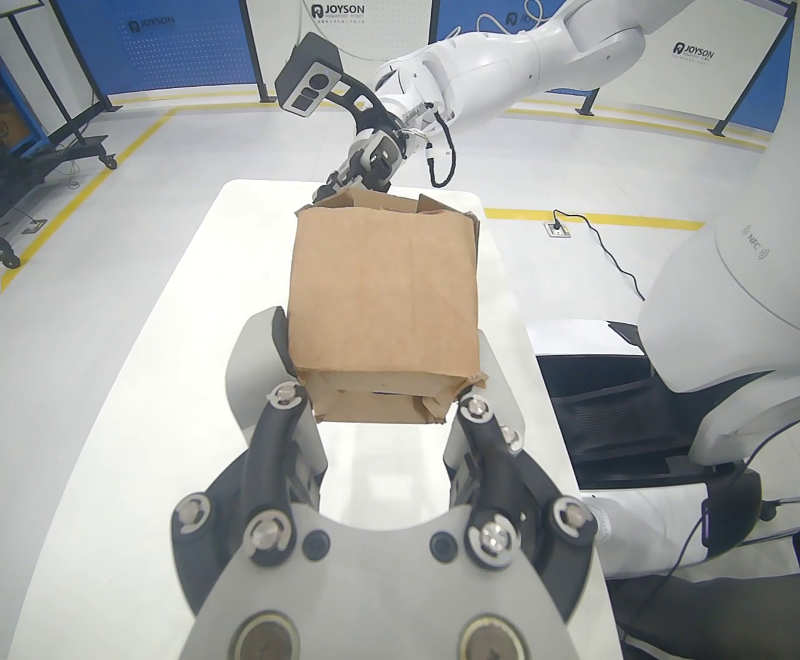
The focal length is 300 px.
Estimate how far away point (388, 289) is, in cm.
11.3
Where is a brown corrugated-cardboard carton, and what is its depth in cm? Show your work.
Pixel: (384, 287)
Endpoints: (288, 305), (477, 305)
Apparent size = 477 − 288 = 189 px
True size ≈ 7.1 cm
Distance from the camera = focal length × true size / apparent size = 300 × 7.1 / 189 = 11.3 cm
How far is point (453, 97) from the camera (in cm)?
34.8
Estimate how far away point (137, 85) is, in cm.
246.6
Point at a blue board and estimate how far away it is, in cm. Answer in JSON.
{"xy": [134, 44], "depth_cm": 219.0}
